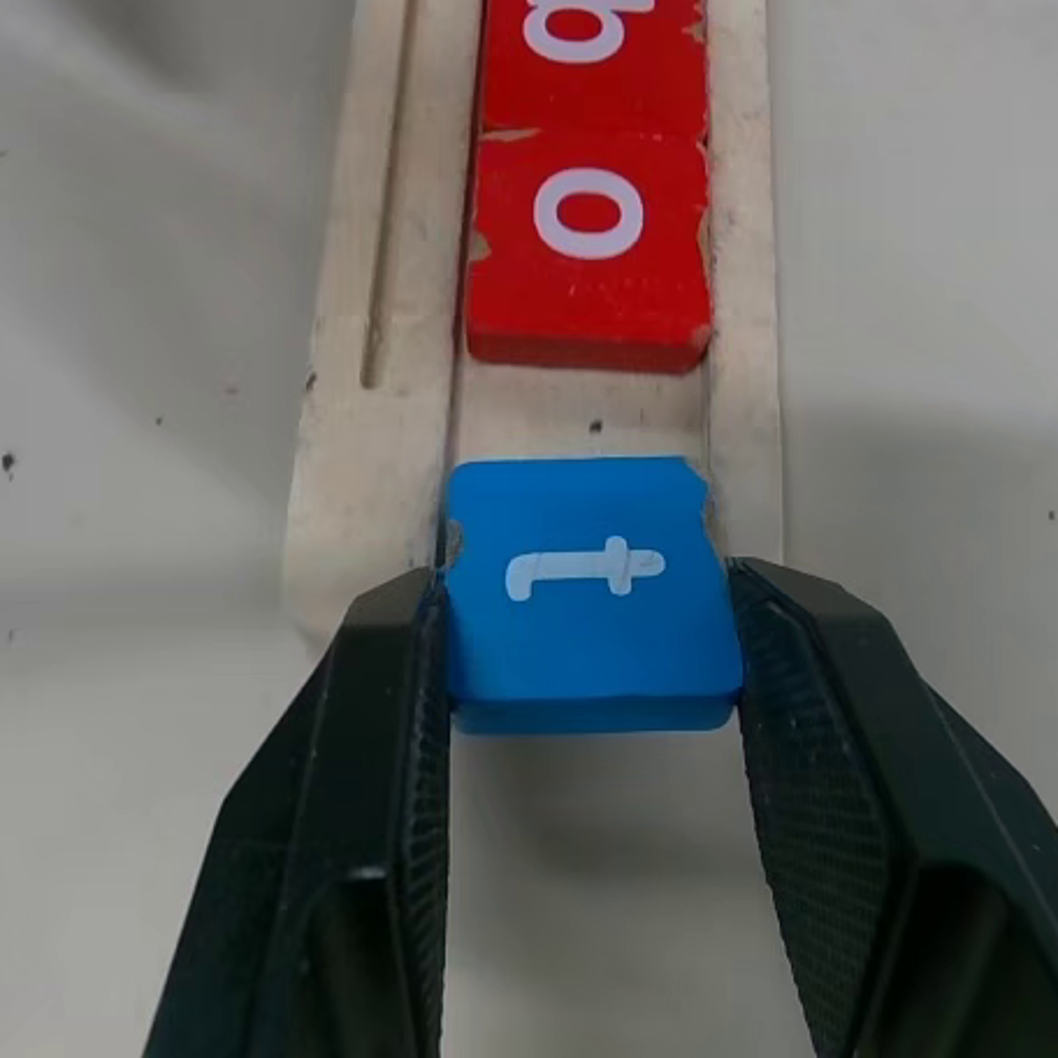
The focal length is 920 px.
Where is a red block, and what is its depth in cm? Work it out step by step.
Position in the image: (595, 42)
Edges: (486, 41), (704, 50)
Size in the image = √((704 - 486)² + (50 - 41)²) = 218 px
Real size ≈ 3.2 cm
Depth = focal length × real size / size in the image = 920 × 3.2 / 218 = 13.5 cm
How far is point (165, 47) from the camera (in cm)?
15.2
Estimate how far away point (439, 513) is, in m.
0.119
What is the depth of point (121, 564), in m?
0.125
